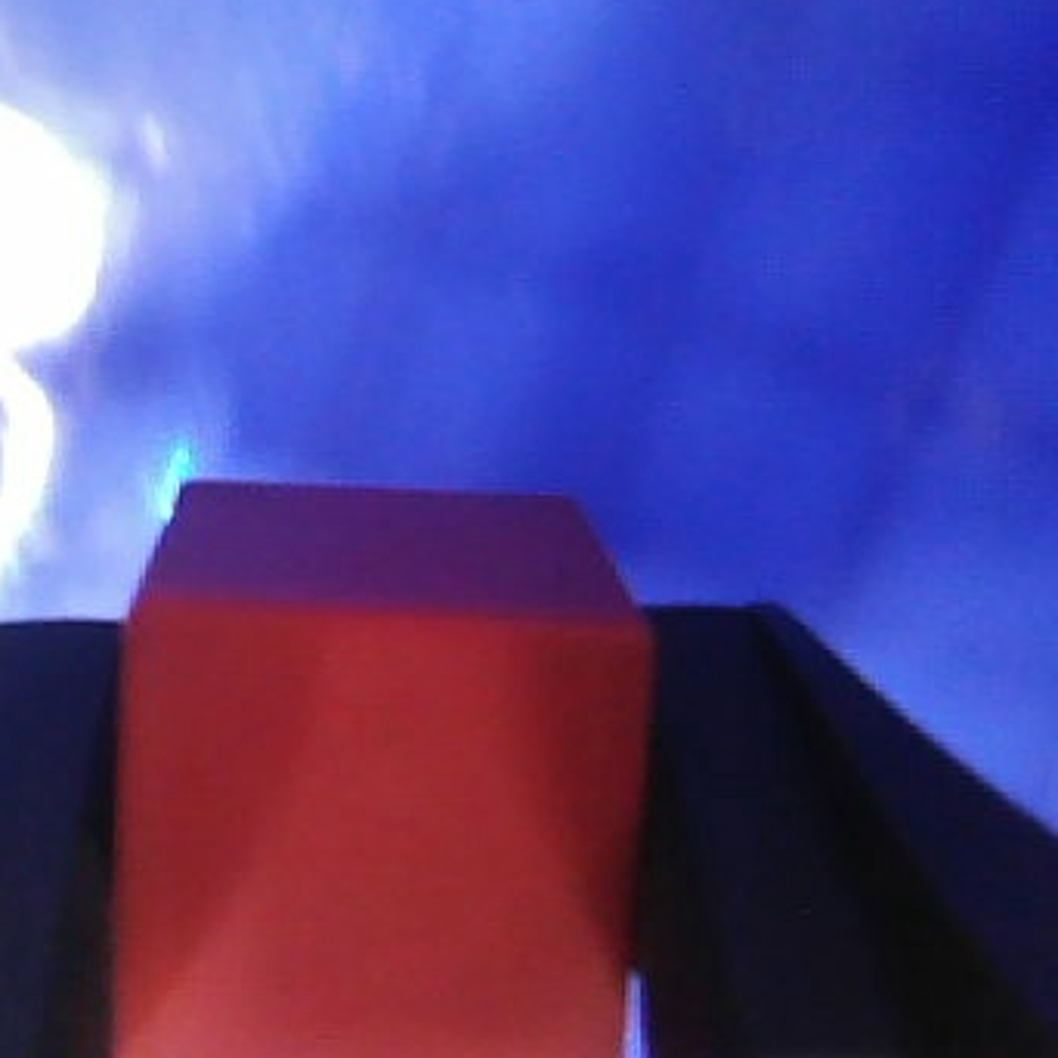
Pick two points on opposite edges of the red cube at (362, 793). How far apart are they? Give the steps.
True size ≈ 3.6 cm
Endpoints: (120, 787), (642, 800)
Apparent size = √((642 − 120)² + (800 − 787)²) = 522 px
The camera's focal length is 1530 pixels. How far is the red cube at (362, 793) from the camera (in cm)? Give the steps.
Distance = focal length × true size / apparent size = 1530 × 3.6 / 522 = 10.6 cm
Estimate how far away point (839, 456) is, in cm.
18.8
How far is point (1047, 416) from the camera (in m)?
0.188
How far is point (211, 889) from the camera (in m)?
0.096
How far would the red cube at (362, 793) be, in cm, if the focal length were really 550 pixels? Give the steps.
Distance = focal length × true size / apparent size = 550 × 3.6 / 522 = 3.8 cm
